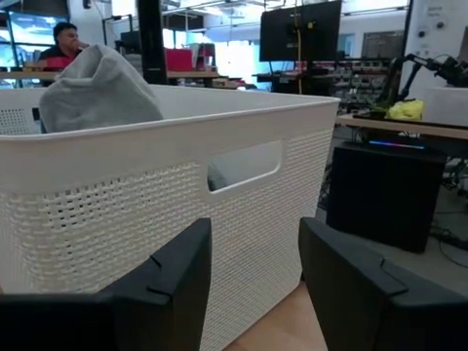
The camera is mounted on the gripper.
Operator: image from the wrist: is it up or down to get on the grey garment near (99, 96)
Use a full sentence.
Robot: For the jaws to point directly at the grey garment near (99, 96), the camera frame direction is up.
Operator: In the approach direction, what's the distance between the fingertips and the grey garment near (99, 96) in millimeters? Use a full sentence.
Robot: The gripper's remaining advance to be level with the grey garment near (99, 96) is 185 mm.
Operator: Please report the left/right offset of the grey garment near (99, 96) from the gripper. Give it in millimeters. Use a full sentence.
Robot: The side-to-side move that centers the gripper on the grey garment near (99, 96) is 119 mm left.
